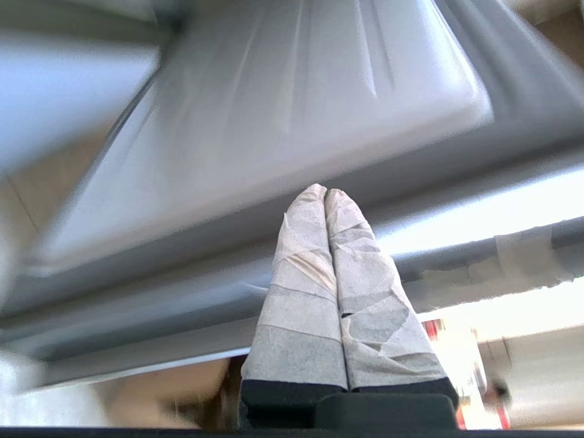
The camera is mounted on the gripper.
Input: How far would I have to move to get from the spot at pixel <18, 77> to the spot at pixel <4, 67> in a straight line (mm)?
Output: I get 46 mm.
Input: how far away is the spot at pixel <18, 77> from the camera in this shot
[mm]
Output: Around 508 mm.
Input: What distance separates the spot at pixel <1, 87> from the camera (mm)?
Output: It's about 510 mm away.
